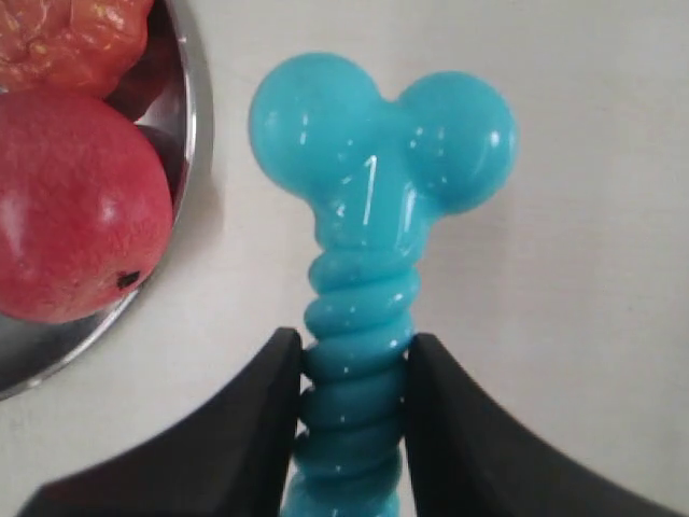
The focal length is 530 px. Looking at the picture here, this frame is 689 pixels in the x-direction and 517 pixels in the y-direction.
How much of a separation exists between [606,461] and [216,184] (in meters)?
0.219

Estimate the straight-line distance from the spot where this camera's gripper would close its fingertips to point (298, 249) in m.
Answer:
0.126

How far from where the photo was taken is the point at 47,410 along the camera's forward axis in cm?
24.3

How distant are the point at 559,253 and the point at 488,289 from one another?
0.036m

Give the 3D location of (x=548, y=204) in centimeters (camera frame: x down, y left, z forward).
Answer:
(-1.5, -9.3, 24.1)

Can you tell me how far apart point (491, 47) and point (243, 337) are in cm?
17.1

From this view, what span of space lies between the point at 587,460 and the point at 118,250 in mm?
223

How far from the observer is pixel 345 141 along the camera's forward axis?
10.1cm

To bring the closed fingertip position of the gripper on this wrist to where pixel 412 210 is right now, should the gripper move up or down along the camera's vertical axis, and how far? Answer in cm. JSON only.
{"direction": "up", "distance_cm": 3.9}

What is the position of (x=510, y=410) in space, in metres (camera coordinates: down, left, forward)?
(0.080, -0.077, 0.245)

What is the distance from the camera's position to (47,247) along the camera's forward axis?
0.167 m

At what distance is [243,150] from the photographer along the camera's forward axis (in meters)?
0.239

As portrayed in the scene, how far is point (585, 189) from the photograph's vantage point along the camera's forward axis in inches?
9.49

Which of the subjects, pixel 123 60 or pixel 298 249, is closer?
pixel 123 60

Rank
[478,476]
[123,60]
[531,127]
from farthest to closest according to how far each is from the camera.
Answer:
[531,127] > [123,60] > [478,476]

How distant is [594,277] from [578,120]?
0.071 meters

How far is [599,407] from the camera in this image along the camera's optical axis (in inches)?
9.67

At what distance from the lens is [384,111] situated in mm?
104

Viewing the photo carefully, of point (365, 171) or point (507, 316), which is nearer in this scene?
point (365, 171)

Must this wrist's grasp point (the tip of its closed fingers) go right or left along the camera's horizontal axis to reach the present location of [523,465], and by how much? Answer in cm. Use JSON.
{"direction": "right", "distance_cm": 2.1}

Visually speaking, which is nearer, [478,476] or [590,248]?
[478,476]

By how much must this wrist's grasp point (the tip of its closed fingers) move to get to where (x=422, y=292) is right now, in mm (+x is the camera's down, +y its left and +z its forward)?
(-8, -34, 122)

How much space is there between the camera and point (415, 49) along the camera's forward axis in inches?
9.36

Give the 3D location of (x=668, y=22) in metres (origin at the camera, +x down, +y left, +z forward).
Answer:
(-0.096, -0.145, 0.239)

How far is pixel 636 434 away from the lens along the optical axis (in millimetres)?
246

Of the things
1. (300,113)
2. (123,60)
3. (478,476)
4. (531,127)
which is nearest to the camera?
(478,476)
